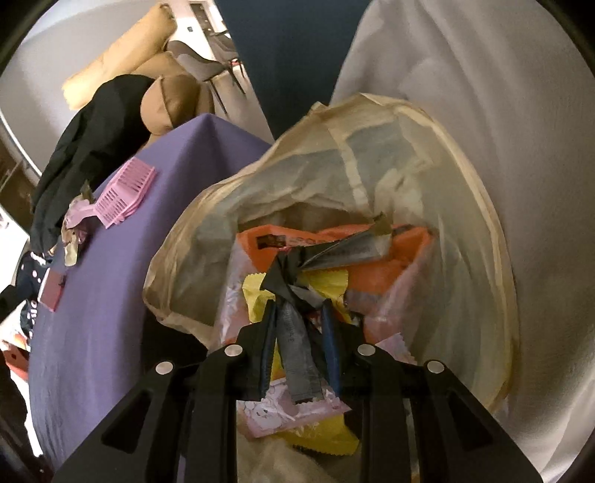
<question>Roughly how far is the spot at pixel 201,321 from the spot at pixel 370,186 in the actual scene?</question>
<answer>About 6.0 in</answer>
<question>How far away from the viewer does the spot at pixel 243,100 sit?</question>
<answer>About 79.0 in</answer>
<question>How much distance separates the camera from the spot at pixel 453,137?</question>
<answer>About 3.4 in</answer>
